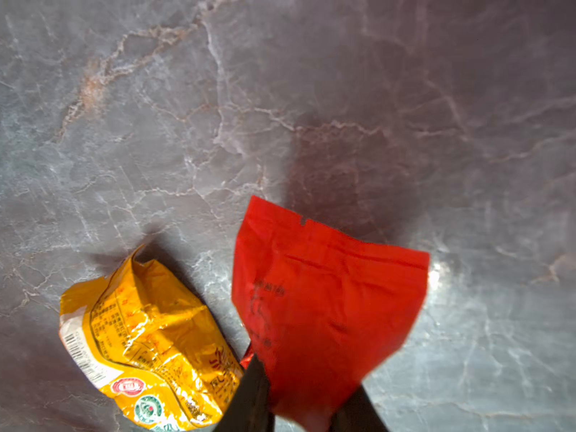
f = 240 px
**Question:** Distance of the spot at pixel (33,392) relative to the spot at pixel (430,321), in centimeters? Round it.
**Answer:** 32 cm

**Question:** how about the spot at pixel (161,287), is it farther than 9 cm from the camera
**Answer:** Yes

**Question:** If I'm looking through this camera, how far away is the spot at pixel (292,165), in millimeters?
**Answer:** 96 mm

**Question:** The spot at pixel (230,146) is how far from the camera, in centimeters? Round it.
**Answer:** 10 cm

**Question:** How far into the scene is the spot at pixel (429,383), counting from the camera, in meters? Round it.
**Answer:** 0.11 m

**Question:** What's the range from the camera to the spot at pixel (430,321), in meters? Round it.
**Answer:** 0.10 m

